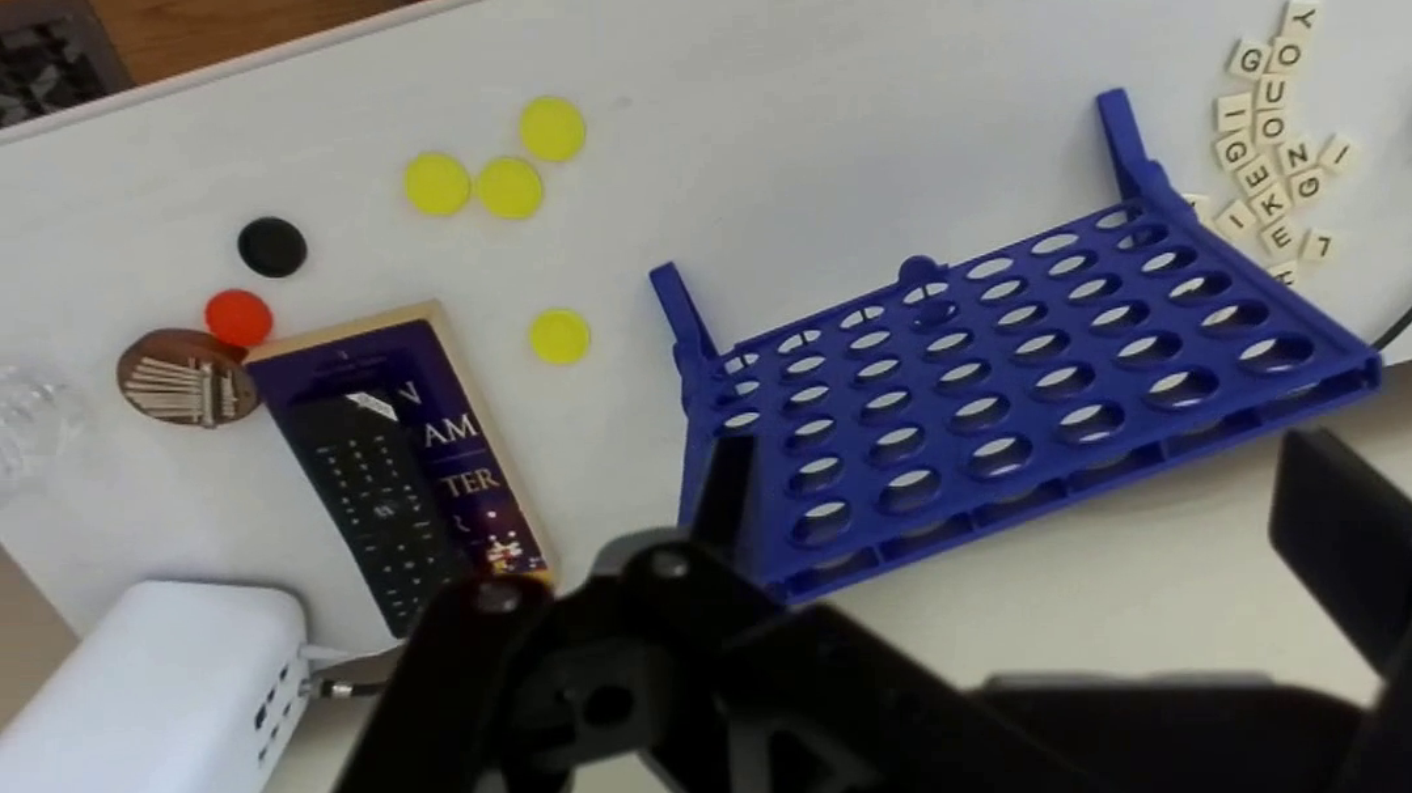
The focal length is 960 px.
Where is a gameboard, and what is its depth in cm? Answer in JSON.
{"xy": [1034, 416], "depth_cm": 36.2}
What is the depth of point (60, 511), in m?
0.563
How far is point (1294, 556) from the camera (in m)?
0.155
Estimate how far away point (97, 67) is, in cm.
106.4
